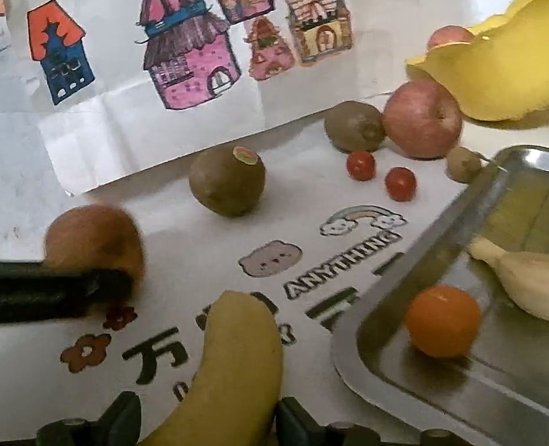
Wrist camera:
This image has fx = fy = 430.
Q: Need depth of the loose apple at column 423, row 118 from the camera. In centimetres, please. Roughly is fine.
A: approximately 34 centimetres
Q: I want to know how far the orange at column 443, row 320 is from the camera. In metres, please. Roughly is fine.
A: approximately 0.17 metres
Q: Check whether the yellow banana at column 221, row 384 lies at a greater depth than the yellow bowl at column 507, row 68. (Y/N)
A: N
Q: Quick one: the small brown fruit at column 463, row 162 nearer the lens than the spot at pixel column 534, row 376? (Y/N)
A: N
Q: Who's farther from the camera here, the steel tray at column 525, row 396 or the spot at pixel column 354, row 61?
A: the spot at pixel column 354, row 61
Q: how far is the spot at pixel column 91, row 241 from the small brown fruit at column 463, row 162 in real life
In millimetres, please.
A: approximately 268 millimetres
